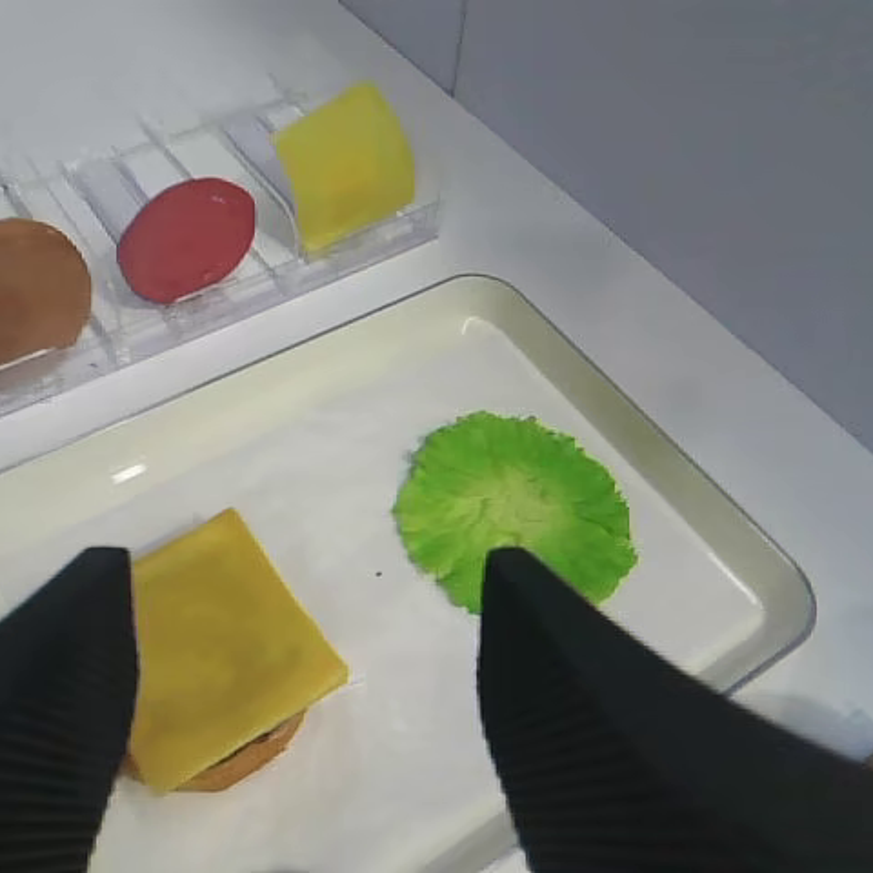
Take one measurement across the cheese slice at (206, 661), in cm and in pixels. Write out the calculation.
True size ≈ 8.9 cm
Opposite edges: (144, 558), (253, 739)
Apparent size = sqrt((253 - 144)^2 + (739 - 558)^2) = 211 px
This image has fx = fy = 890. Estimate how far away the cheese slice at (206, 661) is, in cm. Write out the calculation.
Distance from the camera = focal length * true size / apparent size = 890 * 8.9 / 211 = 37.5 cm
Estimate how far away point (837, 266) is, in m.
0.456
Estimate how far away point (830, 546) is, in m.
0.445
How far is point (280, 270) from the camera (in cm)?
54.6
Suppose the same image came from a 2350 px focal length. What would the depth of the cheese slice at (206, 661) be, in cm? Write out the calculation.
Distance from the camera = focal length * true size / apparent size = 2350 * 8.9 / 211 = 99.1 cm
